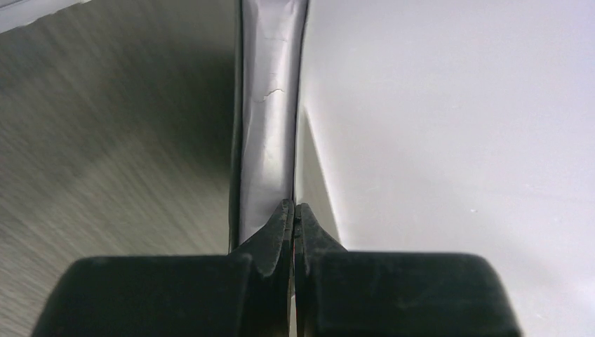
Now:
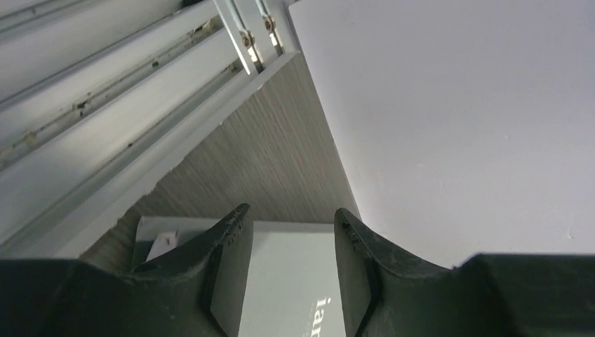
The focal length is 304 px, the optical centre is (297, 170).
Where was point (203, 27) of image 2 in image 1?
out of view
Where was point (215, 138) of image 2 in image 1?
out of view
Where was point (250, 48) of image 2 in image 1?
out of view
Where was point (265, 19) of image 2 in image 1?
out of view
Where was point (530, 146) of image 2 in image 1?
[424, 27]
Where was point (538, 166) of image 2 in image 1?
[430, 46]
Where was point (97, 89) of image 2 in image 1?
out of view
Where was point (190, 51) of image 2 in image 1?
out of view
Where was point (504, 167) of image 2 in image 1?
[409, 49]
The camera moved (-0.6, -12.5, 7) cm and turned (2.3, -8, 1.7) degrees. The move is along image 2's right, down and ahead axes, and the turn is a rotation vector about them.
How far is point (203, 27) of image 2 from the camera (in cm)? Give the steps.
In image 1: out of view, so can't triangulate
Estimated depth ~ 18.2 cm
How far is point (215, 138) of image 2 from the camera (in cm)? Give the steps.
In image 1: out of view, so can't triangulate
Estimated depth ~ 17.5 cm
